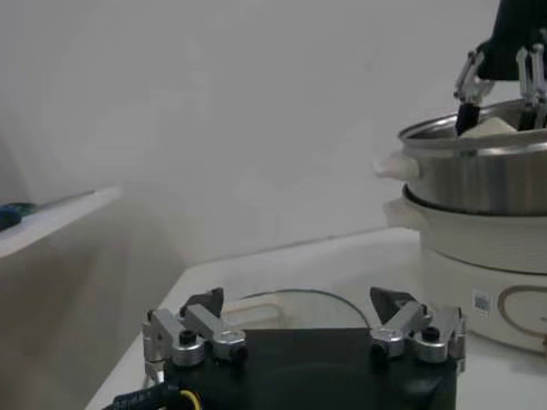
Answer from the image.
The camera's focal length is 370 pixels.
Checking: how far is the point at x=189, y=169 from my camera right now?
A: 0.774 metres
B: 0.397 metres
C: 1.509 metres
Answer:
A
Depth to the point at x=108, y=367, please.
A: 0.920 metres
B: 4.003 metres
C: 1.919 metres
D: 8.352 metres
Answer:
A
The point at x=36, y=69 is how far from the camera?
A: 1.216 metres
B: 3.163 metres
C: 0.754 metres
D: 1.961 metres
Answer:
C
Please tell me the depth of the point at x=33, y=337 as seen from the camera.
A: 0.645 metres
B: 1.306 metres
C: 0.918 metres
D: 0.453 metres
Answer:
C
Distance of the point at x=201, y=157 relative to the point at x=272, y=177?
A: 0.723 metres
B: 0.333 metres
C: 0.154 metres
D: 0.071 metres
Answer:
C
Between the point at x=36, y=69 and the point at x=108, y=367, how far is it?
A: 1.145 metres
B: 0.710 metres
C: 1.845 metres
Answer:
B
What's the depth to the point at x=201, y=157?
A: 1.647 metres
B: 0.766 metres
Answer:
B
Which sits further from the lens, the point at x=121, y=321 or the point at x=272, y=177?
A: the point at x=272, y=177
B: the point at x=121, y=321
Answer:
B
